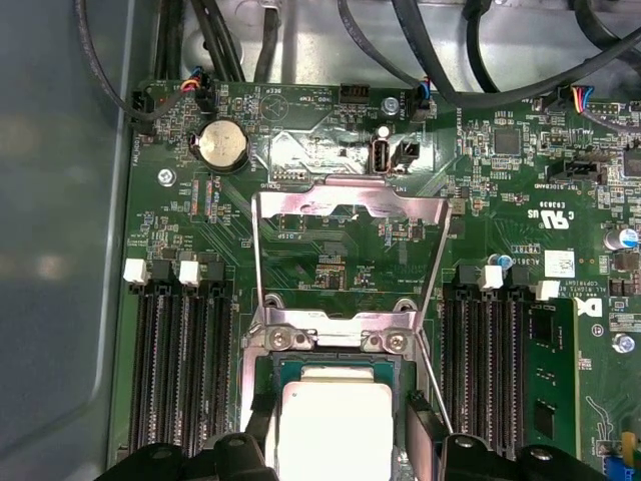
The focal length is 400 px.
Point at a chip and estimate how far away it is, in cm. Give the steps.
Location: (506, 137)
Opposite edges: (494, 141), (519, 141)
Span in pixels = 519 − 494 = 25 px
True span ≈ 1.1 cm
Depth = focal length × true span ÷ span in pixels = 400 × 1.1 ÷ 25 = 17.6 cm
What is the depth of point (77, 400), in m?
0.14
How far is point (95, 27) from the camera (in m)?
0.14
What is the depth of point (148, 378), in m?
0.16
